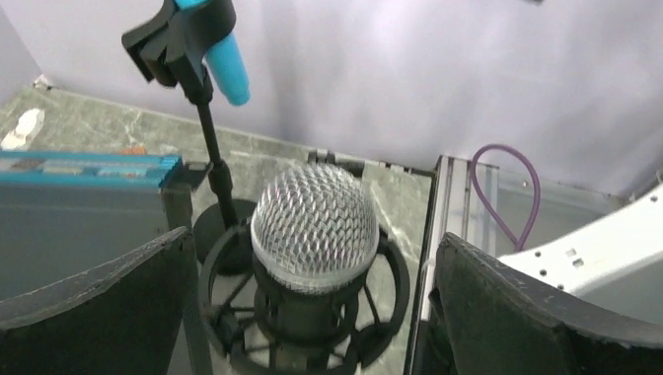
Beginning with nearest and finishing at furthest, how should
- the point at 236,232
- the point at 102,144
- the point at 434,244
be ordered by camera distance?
the point at 236,232 → the point at 434,244 → the point at 102,144

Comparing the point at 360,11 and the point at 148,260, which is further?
the point at 360,11

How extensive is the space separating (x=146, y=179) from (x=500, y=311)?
0.731ft

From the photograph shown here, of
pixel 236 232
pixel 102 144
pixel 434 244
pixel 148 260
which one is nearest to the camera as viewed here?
pixel 148 260

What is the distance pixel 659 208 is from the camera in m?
0.355

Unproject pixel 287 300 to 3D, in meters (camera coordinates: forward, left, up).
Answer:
(0.173, 0.018, -0.046)

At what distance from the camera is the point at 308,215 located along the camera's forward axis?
0.528 feet

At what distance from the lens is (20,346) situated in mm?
65

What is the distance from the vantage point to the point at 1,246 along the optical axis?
0.275m

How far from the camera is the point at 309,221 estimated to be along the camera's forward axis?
0.526 ft

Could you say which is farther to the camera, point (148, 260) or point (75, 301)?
point (148, 260)

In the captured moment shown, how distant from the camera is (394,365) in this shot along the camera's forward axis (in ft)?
1.587

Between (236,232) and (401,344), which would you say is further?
(401,344)

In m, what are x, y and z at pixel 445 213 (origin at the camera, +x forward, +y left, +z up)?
(0.612, -0.164, -0.038)

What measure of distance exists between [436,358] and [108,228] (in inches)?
14.64

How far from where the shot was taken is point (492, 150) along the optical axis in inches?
25.29

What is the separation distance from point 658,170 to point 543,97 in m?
0.205

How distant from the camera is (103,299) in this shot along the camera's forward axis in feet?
0.291

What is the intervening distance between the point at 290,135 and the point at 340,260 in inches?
22.46

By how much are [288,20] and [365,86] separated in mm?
138

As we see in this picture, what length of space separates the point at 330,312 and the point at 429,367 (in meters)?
0.348

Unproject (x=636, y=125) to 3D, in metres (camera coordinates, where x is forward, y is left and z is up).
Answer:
(0.551, -0.399, 0.080)

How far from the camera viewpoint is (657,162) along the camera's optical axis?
586 millimetres
